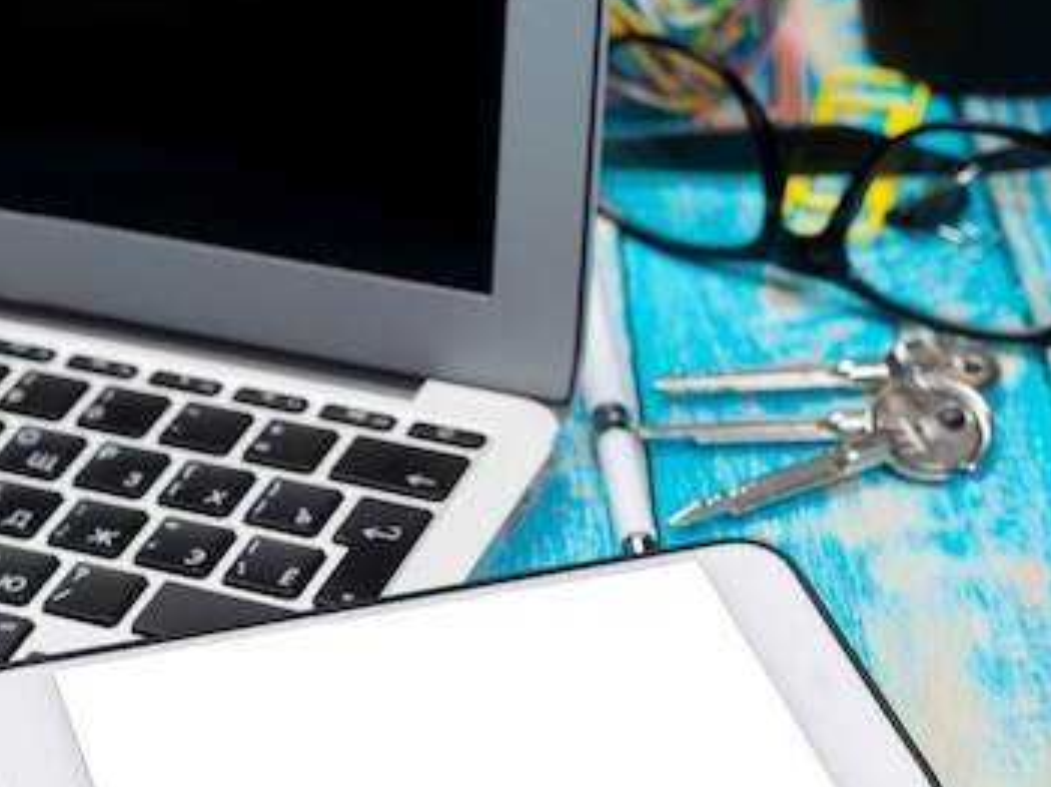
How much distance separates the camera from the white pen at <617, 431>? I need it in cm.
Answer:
54.4 cm
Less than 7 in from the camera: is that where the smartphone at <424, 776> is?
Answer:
no
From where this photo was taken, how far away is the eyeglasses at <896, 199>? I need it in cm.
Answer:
62.4 cm
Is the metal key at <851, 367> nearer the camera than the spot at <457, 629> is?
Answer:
no
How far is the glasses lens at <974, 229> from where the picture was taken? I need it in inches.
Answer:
24.4 in
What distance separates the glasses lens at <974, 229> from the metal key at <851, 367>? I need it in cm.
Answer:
7.3 cm
